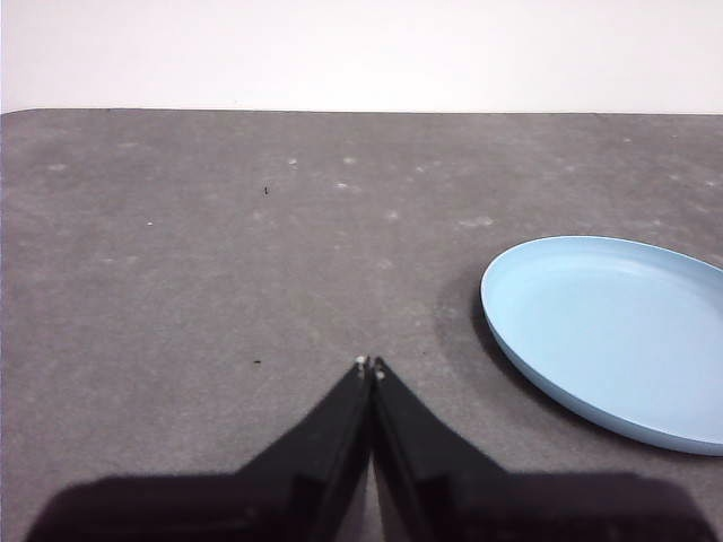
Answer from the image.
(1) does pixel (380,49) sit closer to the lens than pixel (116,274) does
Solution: No.
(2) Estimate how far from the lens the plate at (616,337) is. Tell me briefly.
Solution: Close to 33.0 cm.
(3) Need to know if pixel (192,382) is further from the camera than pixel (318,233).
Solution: No.
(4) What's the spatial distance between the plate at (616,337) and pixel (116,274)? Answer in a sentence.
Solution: I get 34.2 cm.
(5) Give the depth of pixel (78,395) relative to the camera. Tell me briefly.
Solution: 27.1 cm or so.
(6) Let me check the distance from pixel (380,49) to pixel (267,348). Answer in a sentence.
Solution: It comes to 54.6 cm.
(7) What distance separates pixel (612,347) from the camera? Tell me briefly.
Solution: Close to 32.1 cm.
